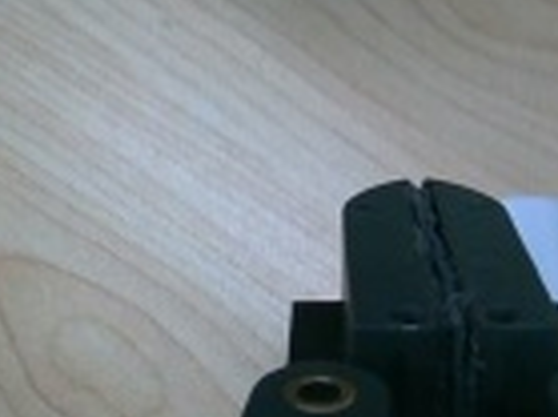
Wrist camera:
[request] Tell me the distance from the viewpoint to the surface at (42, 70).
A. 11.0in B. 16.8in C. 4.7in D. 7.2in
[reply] D. 7.2in
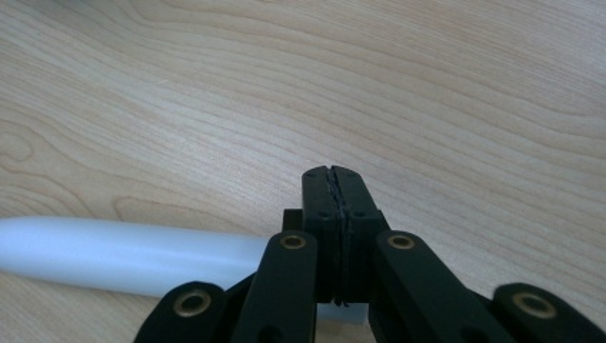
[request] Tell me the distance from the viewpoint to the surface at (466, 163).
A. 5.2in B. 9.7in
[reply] A. 5.2in
